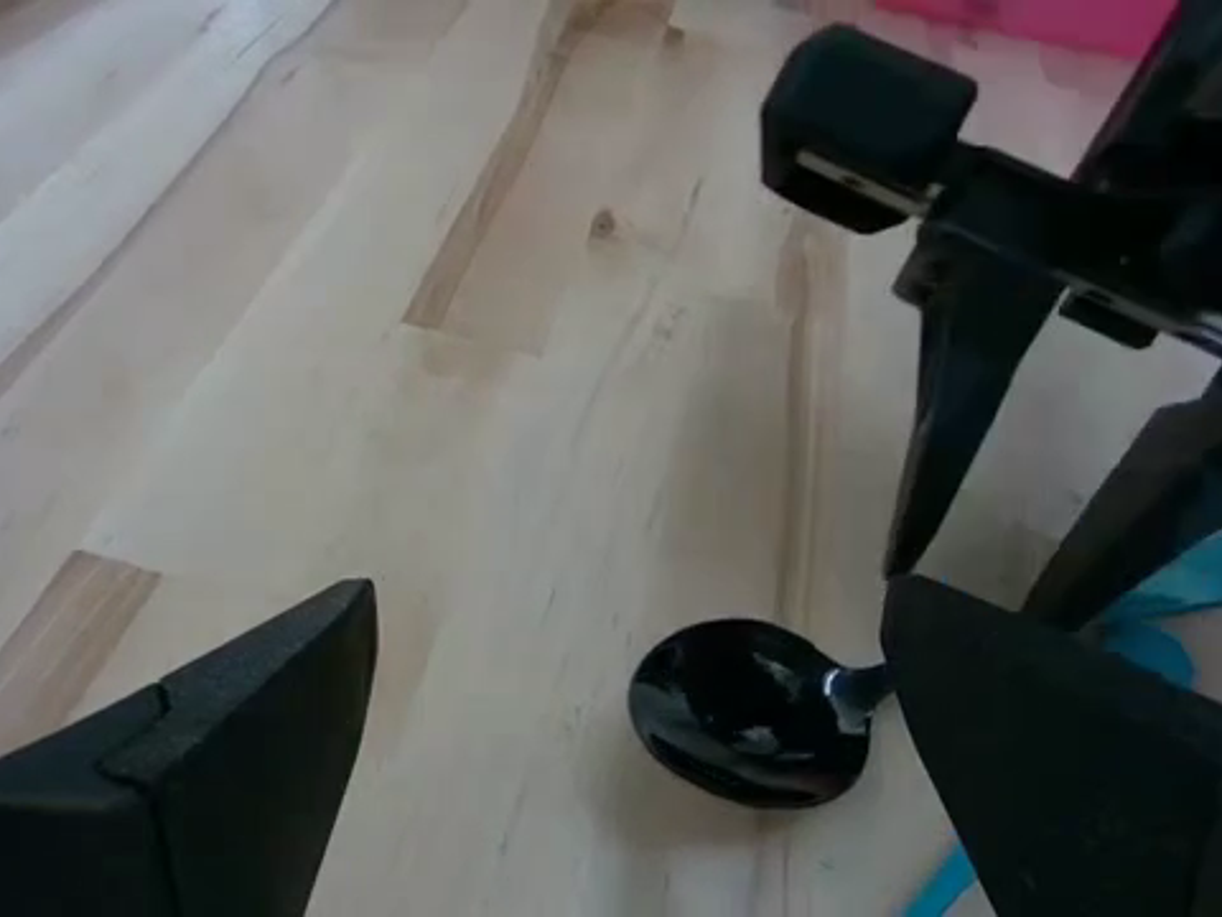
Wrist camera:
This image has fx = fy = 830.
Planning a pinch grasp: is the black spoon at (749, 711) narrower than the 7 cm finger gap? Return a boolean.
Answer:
true
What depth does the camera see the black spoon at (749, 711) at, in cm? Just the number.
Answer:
15.8
